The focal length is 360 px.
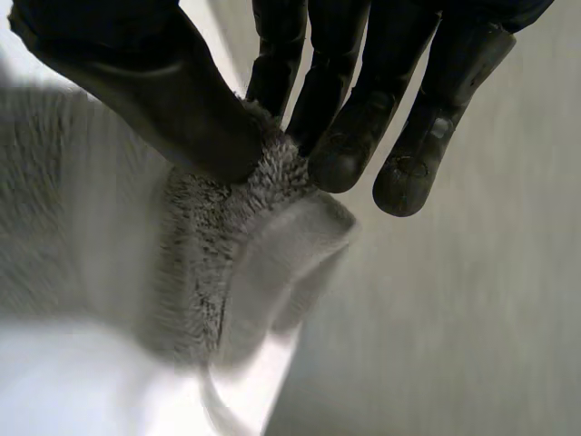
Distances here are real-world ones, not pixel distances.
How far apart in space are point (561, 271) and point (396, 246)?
0.818 feet

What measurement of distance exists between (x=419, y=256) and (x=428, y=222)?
2.53 inches

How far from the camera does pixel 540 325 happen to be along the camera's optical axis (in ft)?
1.907

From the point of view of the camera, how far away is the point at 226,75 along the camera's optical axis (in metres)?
0.585

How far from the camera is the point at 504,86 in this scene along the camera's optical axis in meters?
0.509

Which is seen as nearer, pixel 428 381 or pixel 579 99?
pixel 579 99

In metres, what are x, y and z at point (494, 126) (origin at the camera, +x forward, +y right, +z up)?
(0.527, 0.307, 0.131)

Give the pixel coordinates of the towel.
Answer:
(218, 235)

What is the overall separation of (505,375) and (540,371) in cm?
5.5

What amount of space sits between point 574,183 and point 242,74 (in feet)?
1.760

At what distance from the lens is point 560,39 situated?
47.6 centimetres

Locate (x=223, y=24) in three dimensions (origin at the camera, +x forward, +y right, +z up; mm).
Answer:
(591, -106, 317)

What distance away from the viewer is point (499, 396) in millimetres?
637

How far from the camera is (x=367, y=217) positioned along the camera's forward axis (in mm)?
625

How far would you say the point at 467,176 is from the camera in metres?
0.558

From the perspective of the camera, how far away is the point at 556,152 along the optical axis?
512mm
